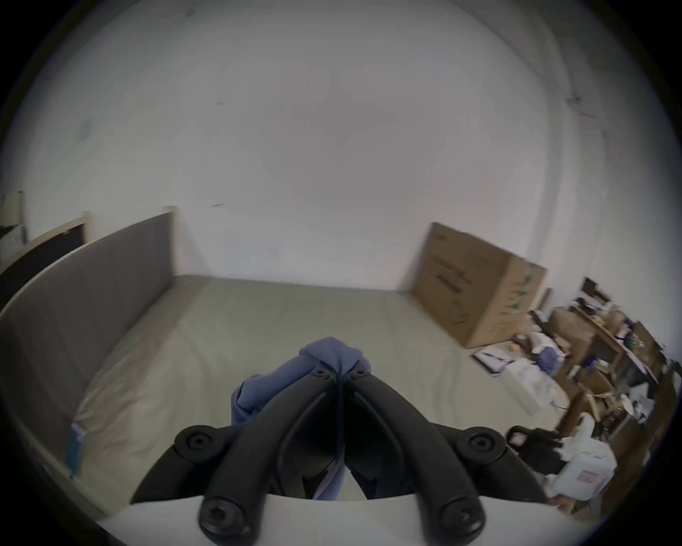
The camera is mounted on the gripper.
Point <471, 224> is further than point <193, 154> by how much (millimetres)? Just the number. -> 505
How far from the camera would you say point <184, 373> is (millimetres)? Just the number. -> 436
Taking 2000 mm as the threshold, is point <325, 274> beyond it from the camera? Write 1 for yes and 0 for no. -> 0
Out of point <245, 114> and point <442, 270>, which one is the farther away? -> point <442, 270>
how far is it point <245, 114> to point <184, 373>
(Unit: millimetres) Just the number. -> 1116
Tell me how far into the scene point <328, 291> sits, measured from the camera. (Unit: millimetres) Just the number. -> 1134
